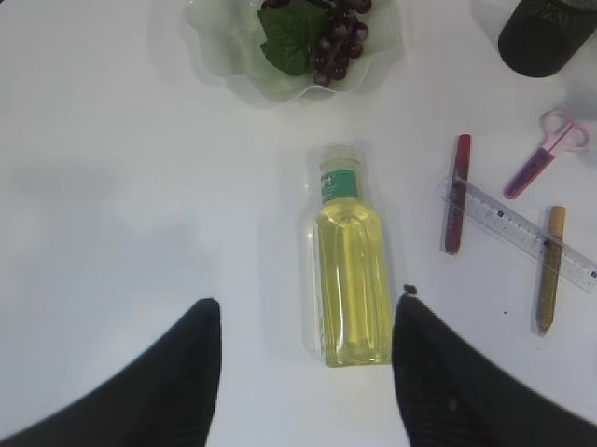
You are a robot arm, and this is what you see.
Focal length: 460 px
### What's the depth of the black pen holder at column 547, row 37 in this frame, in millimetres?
~465 millimetres

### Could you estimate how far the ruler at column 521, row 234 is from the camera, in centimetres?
~45.8 centimetres

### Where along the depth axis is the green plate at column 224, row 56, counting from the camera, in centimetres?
~48.8 centimetres

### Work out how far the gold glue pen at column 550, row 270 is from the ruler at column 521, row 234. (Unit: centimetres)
~4.2 centimetres

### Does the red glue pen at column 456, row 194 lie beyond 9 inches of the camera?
Yes

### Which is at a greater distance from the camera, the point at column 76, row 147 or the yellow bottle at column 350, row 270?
The point at column 76, row 147

